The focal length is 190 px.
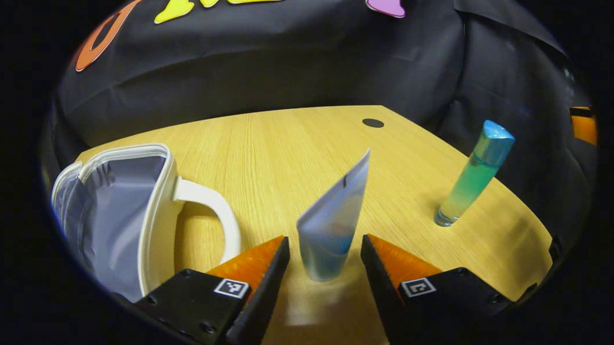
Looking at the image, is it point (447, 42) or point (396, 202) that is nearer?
point (396, 202)

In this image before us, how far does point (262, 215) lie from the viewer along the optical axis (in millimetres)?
184

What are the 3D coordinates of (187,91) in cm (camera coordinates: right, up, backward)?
(-28.6, 20.4, -32.3)

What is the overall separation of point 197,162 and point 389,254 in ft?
0.954

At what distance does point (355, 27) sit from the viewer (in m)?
0.311

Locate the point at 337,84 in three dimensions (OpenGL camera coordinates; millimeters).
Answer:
(75, 261, -424)

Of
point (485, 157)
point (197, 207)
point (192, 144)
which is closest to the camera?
point (485, 157)

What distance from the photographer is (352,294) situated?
117 millimetres

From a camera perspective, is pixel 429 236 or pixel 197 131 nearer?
pixel 429 236

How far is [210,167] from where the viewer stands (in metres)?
0.248

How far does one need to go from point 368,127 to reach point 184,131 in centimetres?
41.6

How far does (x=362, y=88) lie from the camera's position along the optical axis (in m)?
0.447

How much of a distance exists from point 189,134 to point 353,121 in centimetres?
36.9

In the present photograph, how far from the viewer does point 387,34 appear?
33.2 cm

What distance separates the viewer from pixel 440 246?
0.467 feet

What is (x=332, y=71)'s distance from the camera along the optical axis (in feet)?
1.295

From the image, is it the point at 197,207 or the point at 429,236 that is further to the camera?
the point at 197,207

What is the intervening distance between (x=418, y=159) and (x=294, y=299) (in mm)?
287

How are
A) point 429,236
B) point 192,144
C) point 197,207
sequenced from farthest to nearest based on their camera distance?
point 192,144 → point 197,207 → point 429,236

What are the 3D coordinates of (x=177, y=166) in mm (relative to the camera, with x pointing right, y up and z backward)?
(-218, 8, -254)

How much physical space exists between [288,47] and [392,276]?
1.523 ft

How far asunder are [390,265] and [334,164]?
18.4cm

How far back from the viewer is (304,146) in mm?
297
